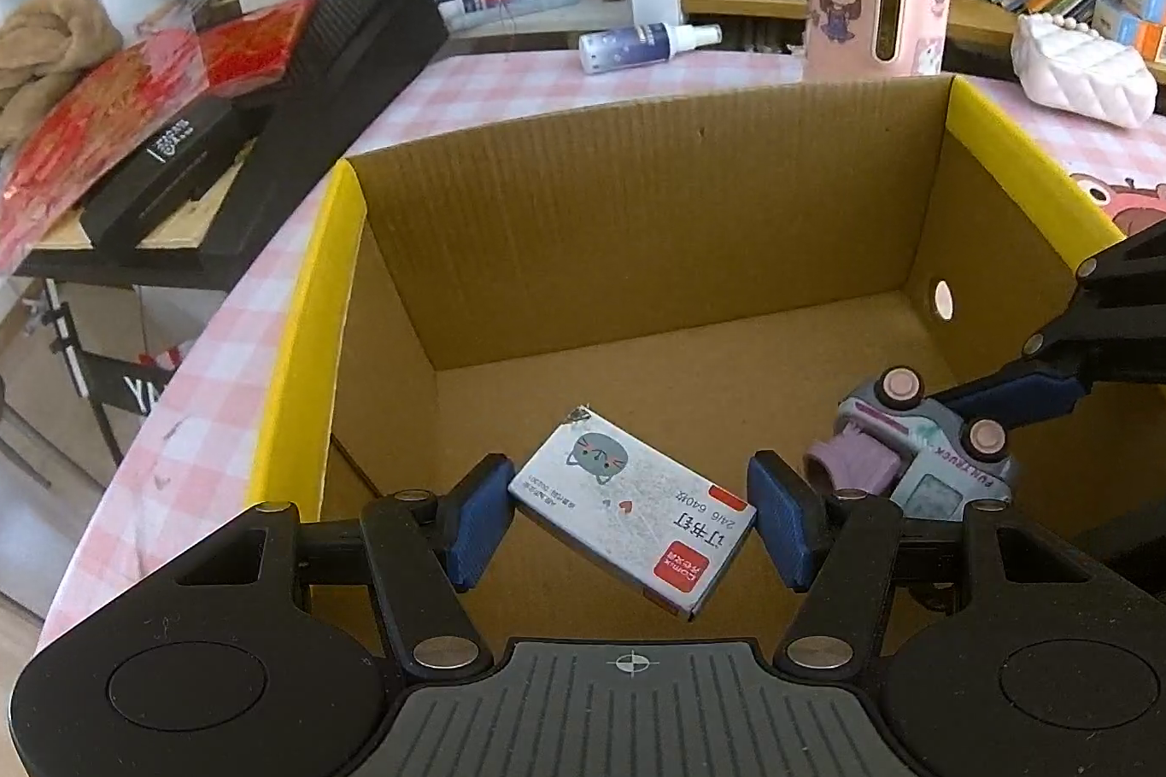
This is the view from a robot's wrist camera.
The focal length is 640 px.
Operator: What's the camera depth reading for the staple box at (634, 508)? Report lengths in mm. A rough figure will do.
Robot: 137
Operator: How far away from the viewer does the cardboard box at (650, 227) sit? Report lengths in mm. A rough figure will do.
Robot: 246
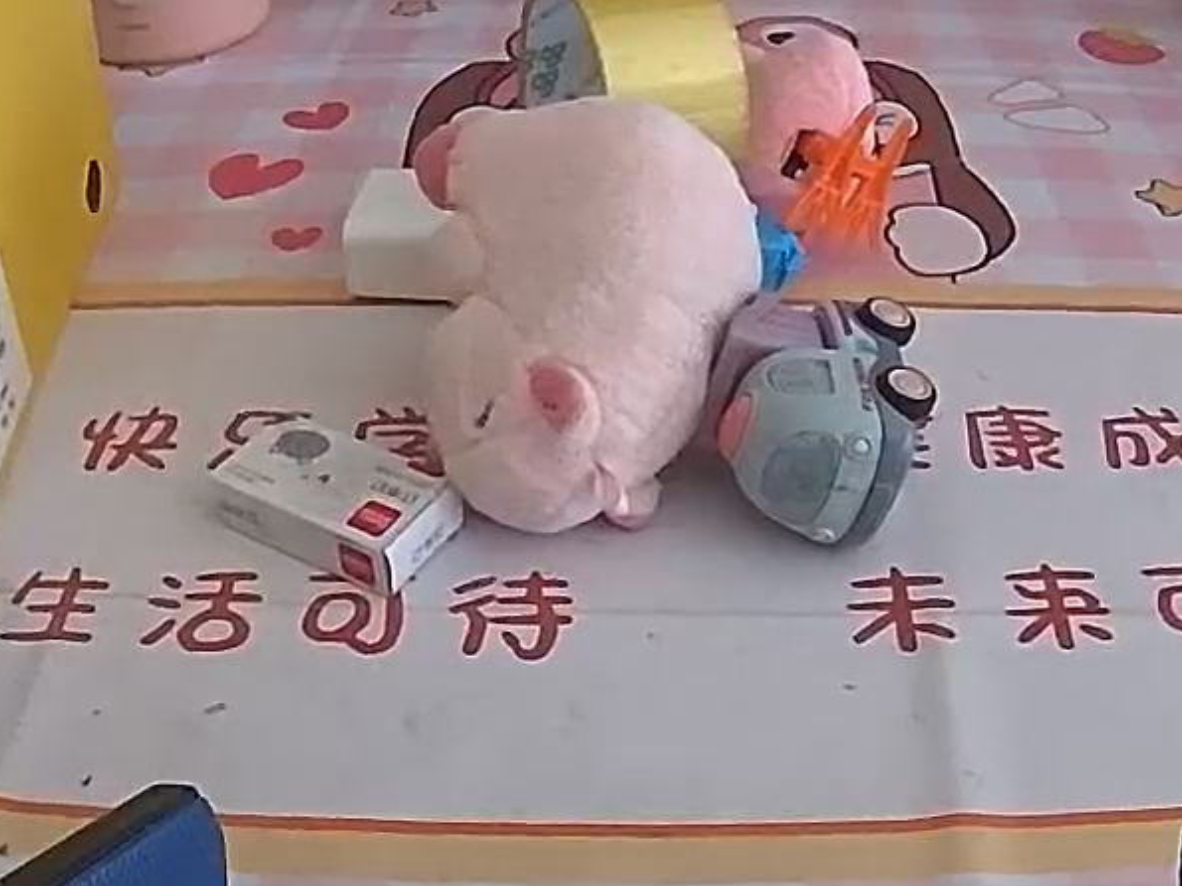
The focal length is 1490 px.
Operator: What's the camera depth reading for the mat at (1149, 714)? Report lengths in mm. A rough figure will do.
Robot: 310
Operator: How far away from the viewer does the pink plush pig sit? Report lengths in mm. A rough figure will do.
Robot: 329
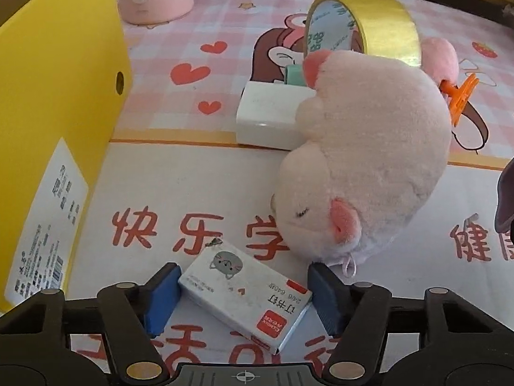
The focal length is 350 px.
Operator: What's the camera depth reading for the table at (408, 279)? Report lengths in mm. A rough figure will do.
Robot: 163
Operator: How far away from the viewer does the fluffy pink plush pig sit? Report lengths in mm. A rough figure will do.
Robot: 136
